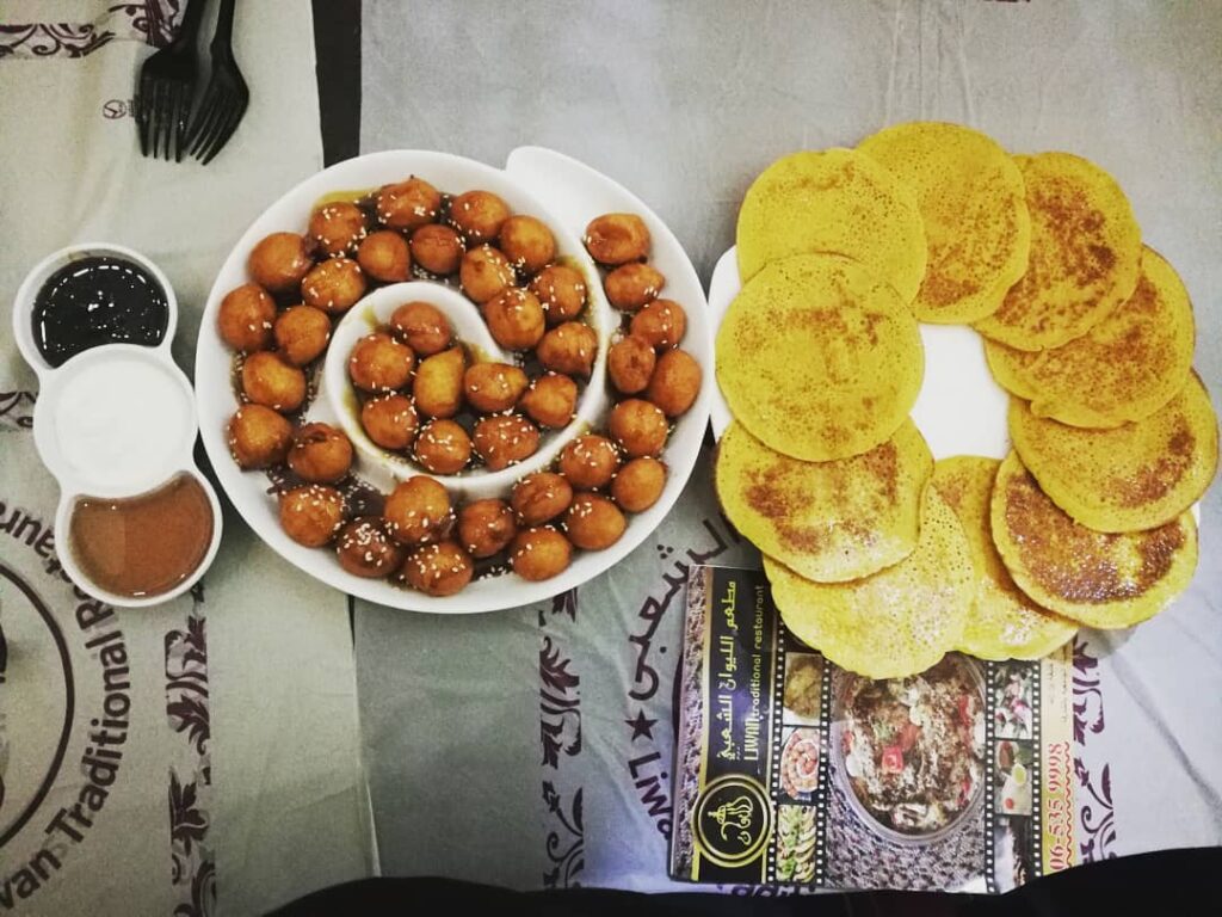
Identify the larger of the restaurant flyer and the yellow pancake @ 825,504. The restaurant flyer
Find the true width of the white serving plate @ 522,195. Roughly 28.6 cm
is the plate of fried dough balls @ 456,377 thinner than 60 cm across Yes
